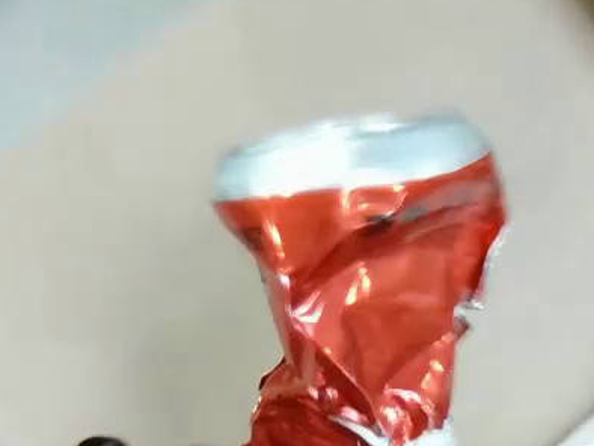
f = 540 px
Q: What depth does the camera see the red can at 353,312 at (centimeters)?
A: 11
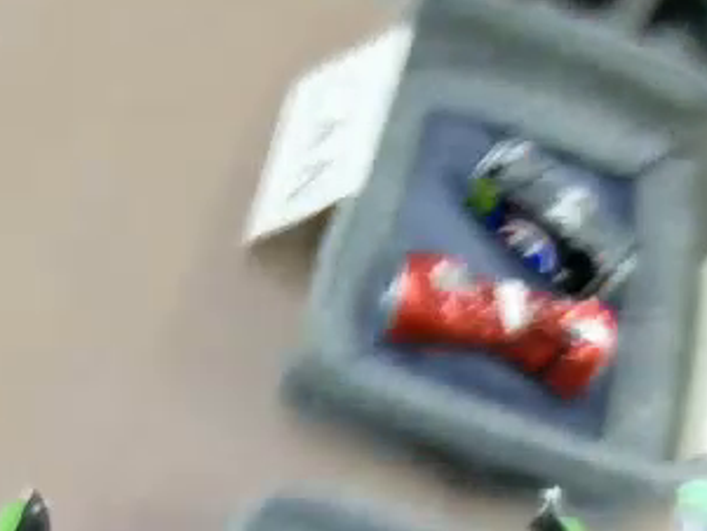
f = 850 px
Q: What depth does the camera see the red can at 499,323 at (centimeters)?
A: 49
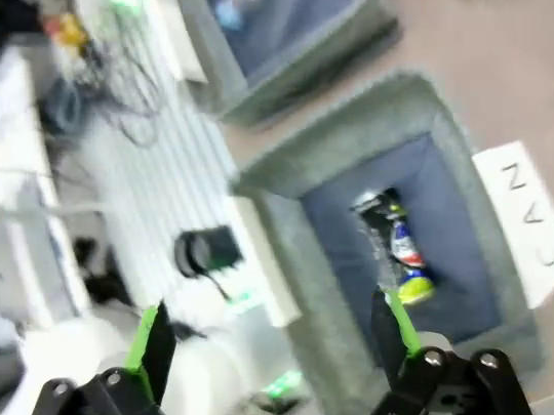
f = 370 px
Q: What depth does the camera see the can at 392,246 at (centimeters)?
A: 34
